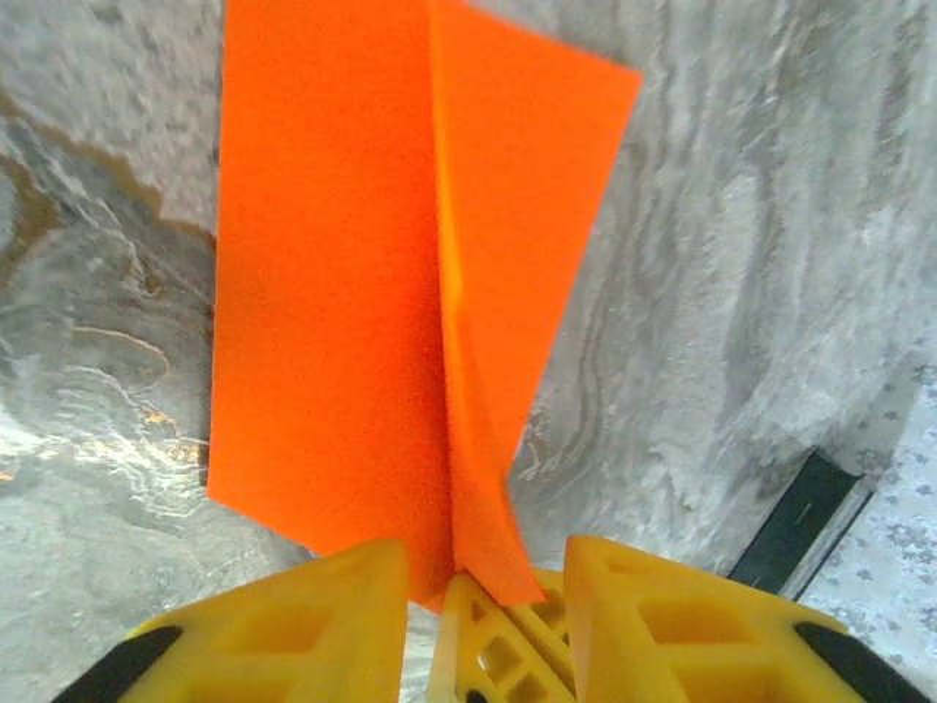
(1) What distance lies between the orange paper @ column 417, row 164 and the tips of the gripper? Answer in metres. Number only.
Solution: 0.076
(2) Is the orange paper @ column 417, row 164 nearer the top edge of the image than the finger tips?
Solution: yes
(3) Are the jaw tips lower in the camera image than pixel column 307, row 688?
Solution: no
